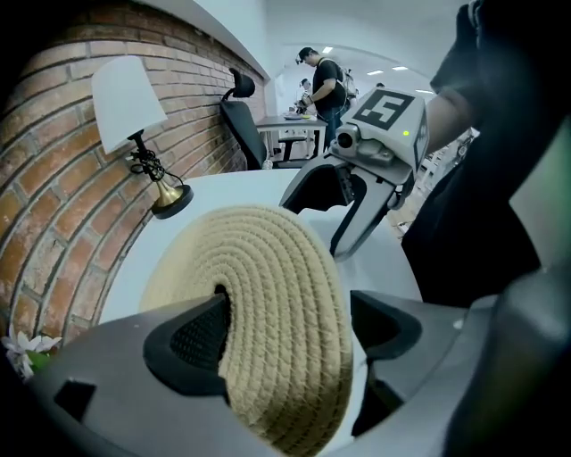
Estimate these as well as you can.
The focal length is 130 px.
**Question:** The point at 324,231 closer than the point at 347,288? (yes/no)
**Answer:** no

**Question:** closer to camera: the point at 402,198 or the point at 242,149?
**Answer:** the point at 402,198

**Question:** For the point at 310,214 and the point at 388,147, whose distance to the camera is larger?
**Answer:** the point at 310,214

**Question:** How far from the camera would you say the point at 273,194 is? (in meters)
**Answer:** approximately 0.322 m

